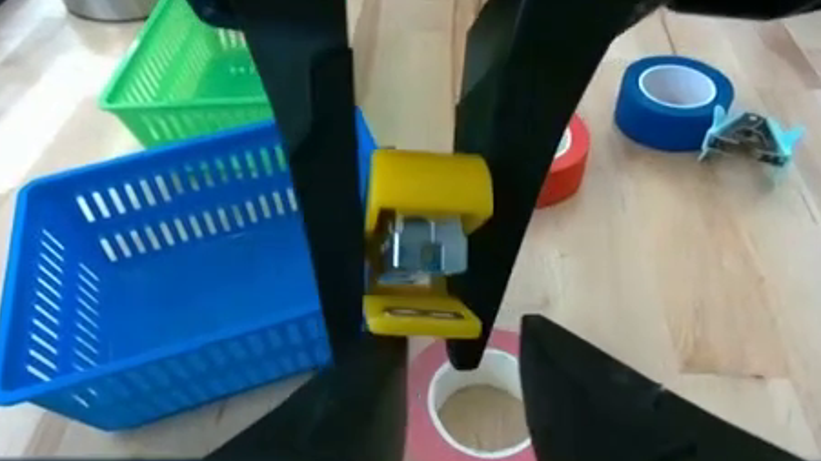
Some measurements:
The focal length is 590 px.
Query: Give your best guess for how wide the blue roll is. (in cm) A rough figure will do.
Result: 5
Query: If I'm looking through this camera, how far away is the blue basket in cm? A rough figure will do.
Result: 28
